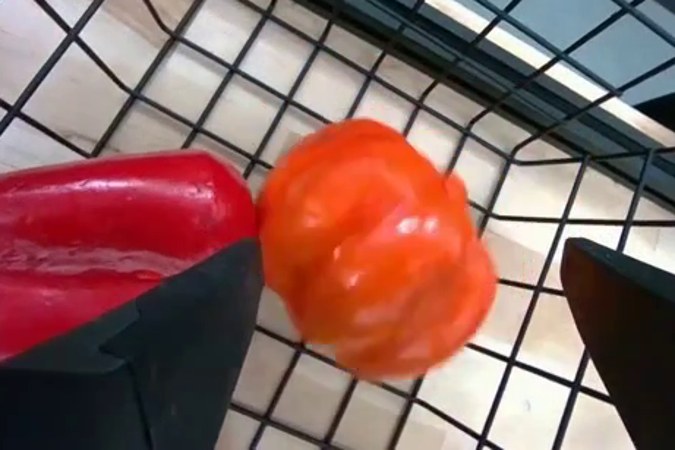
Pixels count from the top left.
Left or right: where is the red pepper at (110,222) relative to the jaws? Easy: left.
Robot, how far forward along the gripper's axis is the orange-red tomato from your fingertips, in inches? 0.6 inches in the pointing direction.
Which side of the fingers is the orange-red tomato on, and how far over, in inches? 0.4 inches to the left, roughly.
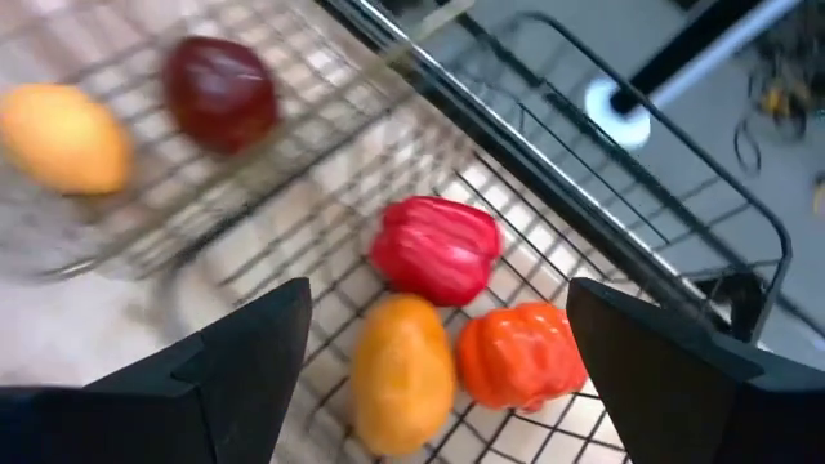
Left or right: where is the orange-red tomato at (520,360) relative to the jaws? Easy: right.
Robot, how far forward along the gripper's axis is the orange-red tomato at (520,360) from your fingertips, in inches? 3.8 inches in the pointing direction.
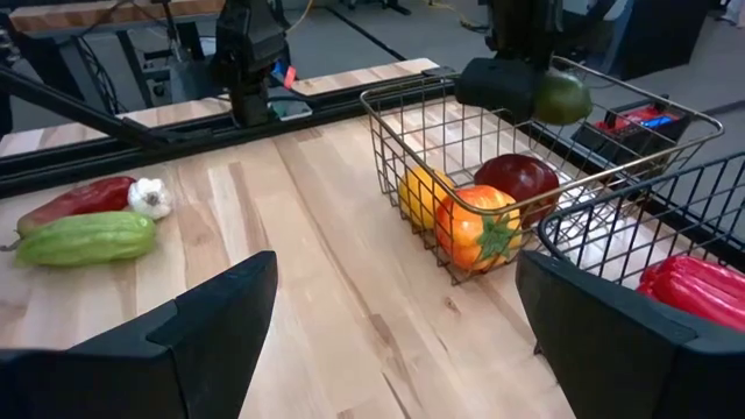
Left or right: where is the dark green fruit at (562,108) relative to the jaws? Easy: right.
Robot, how far forward along the gripper's axis is the dark green fruit at (562,108) from your fingertips, in inches? 11.5 inches in the pointing direction.
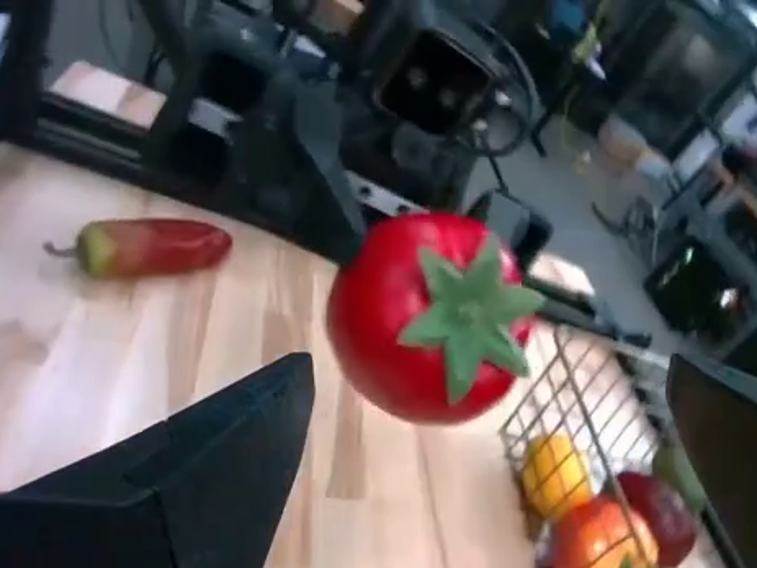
Left or right: where is the red tomato at (381,295) relative to the jaws? Easy: left.
Robot, how far forward along the gripper's axis is the red tomato at (381,295) from your fingertips, in inches? 1.9 inches in the pointing direction.
